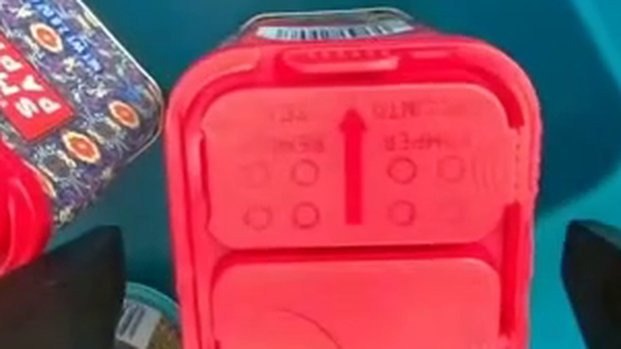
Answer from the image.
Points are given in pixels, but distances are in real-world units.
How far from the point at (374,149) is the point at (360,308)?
0.022 meters.
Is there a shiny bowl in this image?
No.
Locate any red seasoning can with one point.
(353,296)
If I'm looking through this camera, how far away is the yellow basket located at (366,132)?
No yellow basket visible.
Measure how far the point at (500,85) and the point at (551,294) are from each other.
0.090 meters.
